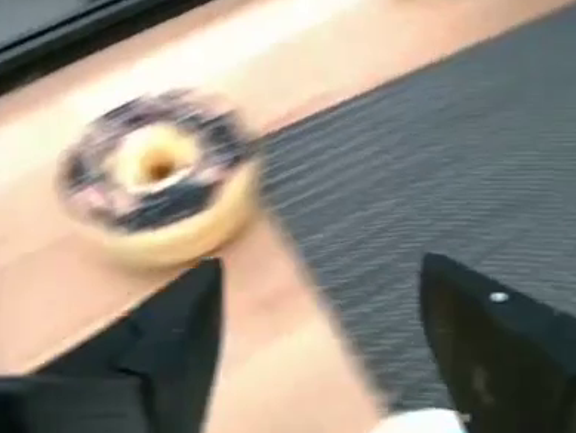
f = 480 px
Distance from the claw tips to the brown-iced donut @ x=159, y=171 is estimated at 0.10 m.
